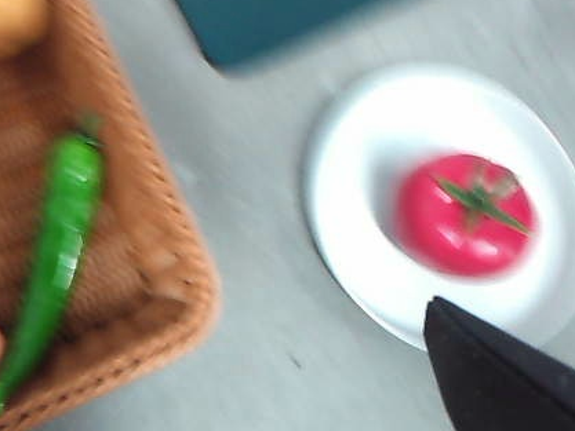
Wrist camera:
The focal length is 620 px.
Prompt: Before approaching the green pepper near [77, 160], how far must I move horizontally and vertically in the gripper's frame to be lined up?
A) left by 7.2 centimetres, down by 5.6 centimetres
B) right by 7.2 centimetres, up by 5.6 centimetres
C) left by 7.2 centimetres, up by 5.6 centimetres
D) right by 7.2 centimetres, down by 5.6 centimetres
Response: A

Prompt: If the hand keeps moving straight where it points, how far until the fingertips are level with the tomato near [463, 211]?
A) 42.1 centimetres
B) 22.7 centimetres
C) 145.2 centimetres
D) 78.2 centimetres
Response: B

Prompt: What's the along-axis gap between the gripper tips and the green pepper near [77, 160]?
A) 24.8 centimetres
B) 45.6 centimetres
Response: A

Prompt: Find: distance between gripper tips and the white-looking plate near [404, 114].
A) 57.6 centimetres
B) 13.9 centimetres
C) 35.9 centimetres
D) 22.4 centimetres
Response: C

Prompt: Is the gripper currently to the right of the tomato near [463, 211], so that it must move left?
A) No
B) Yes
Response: A

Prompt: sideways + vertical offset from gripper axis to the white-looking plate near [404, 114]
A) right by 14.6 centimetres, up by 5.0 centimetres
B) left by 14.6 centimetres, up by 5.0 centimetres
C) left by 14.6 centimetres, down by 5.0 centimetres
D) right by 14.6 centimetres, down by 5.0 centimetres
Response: D

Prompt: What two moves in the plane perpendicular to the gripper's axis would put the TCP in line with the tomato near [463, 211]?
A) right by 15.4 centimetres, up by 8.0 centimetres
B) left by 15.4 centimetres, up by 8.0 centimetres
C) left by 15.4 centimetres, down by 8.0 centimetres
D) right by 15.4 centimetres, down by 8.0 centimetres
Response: D

